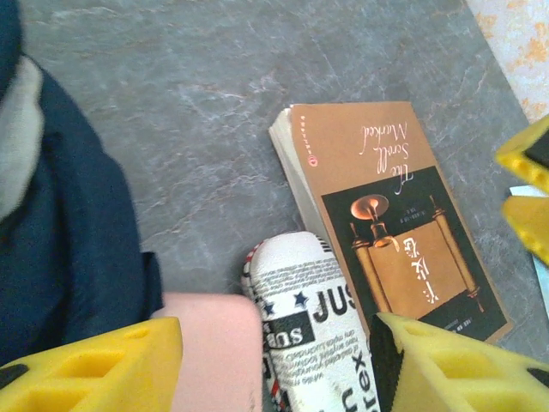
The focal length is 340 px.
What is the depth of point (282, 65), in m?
0.274
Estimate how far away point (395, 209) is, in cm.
25.5
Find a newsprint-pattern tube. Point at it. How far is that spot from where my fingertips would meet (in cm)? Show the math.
Where the fingertips would meet: at (274, 331), depth ≈ 9.4 cm
Newsprint-pattern tube: at (309, 317), depth ≈ 18.2 cm
Ahead = object depth − fingertip depth = 18.2 − 9.4 = 8.8 cm
Right of the fingertips ≈ 2.0 cm
Down from the fingertips ≈ 2.5 cm
Total distance = √(ahead² + right² + down²) = √(8.8² + 2.0² + 2.5²) = 9.4 cm
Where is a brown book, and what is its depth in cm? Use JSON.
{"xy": [390, 227], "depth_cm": 24.7}
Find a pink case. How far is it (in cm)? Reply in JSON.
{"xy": [214, 343], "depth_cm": 16.3}
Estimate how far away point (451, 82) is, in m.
0.367
